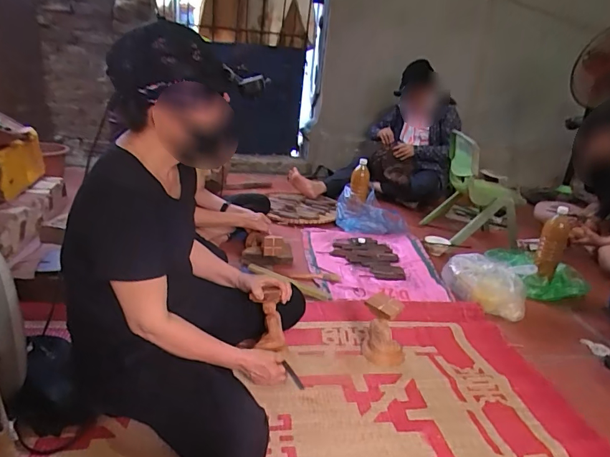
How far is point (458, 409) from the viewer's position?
41.80 inches

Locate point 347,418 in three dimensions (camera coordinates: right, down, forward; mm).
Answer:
(95, 424, 991)

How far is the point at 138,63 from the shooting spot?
30.02 inches

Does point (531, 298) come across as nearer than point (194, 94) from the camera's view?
No

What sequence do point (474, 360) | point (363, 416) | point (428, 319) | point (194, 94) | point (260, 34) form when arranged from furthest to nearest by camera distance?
point (260, 34) → point (428, 319) → point (474, 360) → point (363, 416) → point (194, 94)

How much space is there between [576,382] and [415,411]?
0.50 meters

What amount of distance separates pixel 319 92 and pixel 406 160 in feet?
2.19

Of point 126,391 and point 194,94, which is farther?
point 126,391

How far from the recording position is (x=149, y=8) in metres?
2.05

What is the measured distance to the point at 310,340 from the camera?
125.7 centimetres

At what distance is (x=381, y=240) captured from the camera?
6.433ft

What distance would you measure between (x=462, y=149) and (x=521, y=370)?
1147 millimetres

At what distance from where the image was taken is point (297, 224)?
2.04 metres

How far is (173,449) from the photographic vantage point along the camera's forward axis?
82.3 centimetres

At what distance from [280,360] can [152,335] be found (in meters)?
0.31

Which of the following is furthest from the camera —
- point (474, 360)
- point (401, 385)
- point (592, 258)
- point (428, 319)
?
point (592, 258)

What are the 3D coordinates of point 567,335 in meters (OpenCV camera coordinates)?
(0.829, 0.340, 1.442)

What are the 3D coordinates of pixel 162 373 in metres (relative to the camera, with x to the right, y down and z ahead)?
(-0.286, 0.290, 0.866)

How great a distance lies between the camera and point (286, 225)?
6.678 feet

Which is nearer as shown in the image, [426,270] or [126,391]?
[126,391]

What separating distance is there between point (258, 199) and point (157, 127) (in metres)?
1.02

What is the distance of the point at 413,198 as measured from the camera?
2.54 meters

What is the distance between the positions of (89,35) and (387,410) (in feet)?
7.36
